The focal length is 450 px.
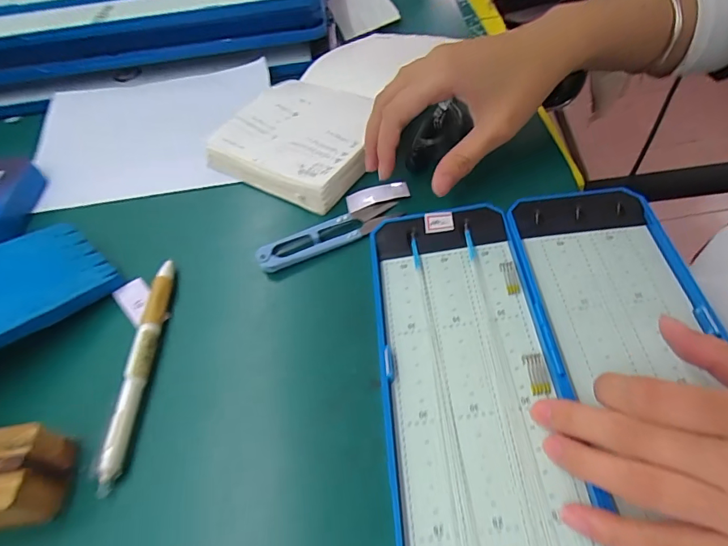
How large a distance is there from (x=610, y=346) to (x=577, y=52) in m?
0.185

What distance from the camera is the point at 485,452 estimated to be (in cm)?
20.9

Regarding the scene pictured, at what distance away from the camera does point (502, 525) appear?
19.0cm

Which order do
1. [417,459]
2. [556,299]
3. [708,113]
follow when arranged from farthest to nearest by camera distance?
[708,113], [556,299], [417,459]

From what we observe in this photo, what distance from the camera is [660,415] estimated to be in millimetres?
163

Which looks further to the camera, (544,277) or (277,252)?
(277,252)

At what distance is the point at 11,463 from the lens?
21.7cm

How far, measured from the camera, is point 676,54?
12.61 inches

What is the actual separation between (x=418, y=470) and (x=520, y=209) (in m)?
0.171

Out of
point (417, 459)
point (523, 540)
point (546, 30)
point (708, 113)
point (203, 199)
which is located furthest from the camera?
point (708, 113)

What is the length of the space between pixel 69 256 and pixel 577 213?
0.331 meters

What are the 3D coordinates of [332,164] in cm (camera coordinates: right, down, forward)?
(-2.2, -8.1, 34.0)

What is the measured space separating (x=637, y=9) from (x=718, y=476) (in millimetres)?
291

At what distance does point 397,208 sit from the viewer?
328 mm

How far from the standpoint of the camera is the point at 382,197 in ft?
1.086

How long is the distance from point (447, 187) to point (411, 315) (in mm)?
92

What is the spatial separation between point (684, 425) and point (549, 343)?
2.90 inches

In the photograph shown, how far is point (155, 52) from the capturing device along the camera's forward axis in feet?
1.580

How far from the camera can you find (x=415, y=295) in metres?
0.270

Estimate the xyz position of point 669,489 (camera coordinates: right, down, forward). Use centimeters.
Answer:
(11.1, 7.9, 15.7)

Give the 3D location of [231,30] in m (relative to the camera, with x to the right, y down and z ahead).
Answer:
(-0.134, -0.248, 0.475)

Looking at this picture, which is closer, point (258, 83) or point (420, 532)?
point (420, 532)

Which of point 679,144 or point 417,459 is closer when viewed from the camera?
point 417,459
